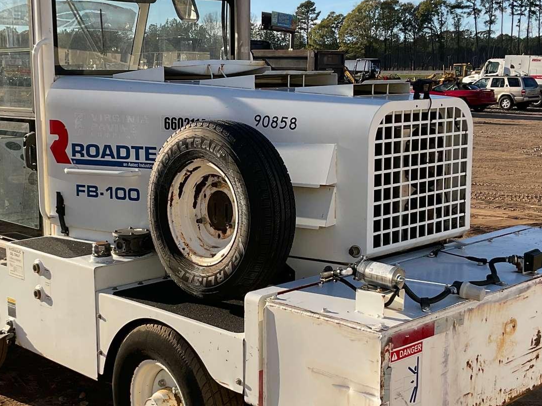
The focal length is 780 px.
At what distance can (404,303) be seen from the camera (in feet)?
10.6

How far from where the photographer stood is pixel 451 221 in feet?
14.4

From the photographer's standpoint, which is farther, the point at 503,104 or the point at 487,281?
the point at 503,104

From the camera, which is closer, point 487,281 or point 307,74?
point 487,281

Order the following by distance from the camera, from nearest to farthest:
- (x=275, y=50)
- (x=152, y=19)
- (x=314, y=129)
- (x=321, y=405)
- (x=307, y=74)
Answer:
1. (x=321, y=405)
2. (x=314, y=129)
3. (x=307, y=74)
4. (x=152, y=19)
5. (x=275, y=50)

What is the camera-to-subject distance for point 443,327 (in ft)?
10.3

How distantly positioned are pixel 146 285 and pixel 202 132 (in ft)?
3.33

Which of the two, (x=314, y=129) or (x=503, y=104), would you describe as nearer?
(x=314, y=129)

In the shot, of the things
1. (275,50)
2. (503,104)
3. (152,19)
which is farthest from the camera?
(503,104)

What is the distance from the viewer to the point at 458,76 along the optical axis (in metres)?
49.9

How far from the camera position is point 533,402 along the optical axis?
16.8 ft

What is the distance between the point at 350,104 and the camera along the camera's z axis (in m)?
3.77

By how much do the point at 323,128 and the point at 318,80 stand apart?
904 mm

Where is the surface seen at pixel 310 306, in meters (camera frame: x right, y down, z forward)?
(0.16, 0.42, 3.17)

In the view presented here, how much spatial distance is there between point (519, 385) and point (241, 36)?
3331 mm

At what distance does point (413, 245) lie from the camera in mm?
4084

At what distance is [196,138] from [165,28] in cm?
201

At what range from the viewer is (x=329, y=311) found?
310 cm

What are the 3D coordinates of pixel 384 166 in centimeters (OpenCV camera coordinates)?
(54, -17, 376)

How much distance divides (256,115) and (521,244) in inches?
67.1

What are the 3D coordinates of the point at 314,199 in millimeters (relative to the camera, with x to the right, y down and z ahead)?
(210, -18, 3819)

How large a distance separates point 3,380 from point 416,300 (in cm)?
344

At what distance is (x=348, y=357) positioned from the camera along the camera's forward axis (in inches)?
116
